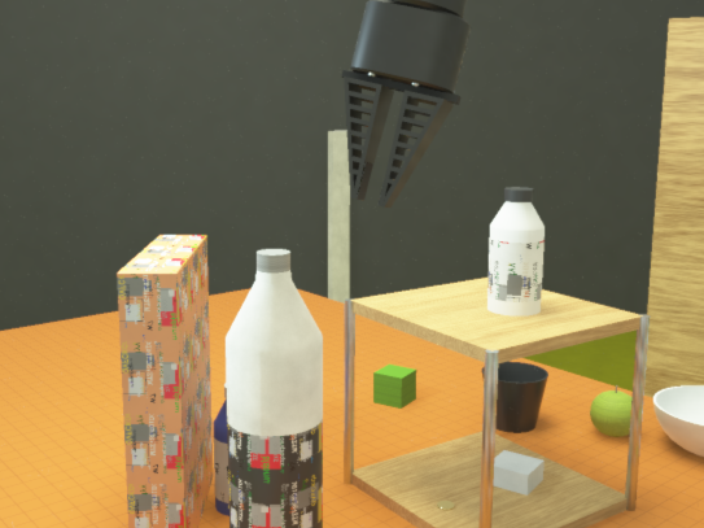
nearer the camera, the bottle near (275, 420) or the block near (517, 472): The bottle
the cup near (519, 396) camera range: 1.123 meters
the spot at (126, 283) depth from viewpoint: 0.758 meters
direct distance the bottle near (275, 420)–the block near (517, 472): 0.336 meters
